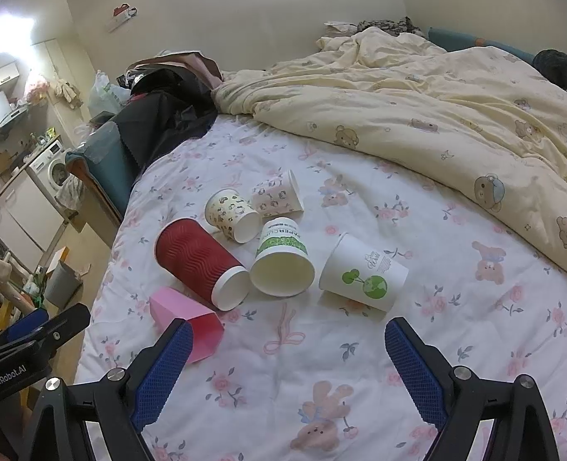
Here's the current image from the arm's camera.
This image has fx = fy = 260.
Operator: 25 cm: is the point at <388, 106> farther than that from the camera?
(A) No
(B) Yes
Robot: (B)
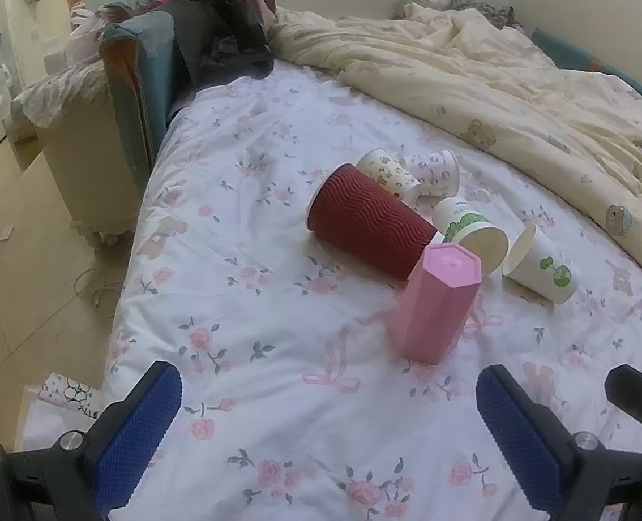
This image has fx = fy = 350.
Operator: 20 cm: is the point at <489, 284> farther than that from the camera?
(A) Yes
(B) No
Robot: (A)
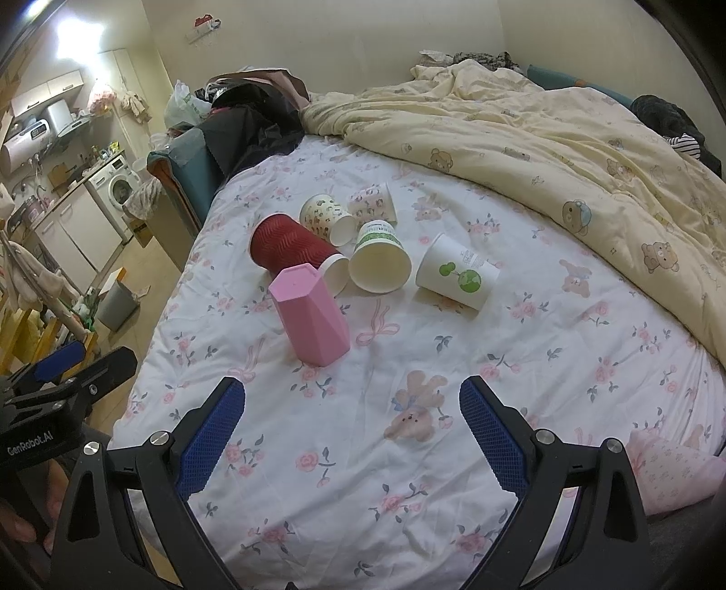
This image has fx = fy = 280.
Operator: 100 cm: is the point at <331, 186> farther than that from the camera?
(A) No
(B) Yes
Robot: (A)
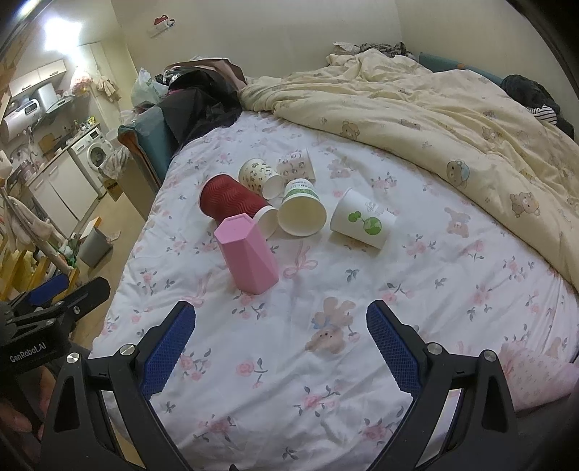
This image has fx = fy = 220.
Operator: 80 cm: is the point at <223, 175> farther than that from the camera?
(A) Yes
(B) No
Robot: (B)
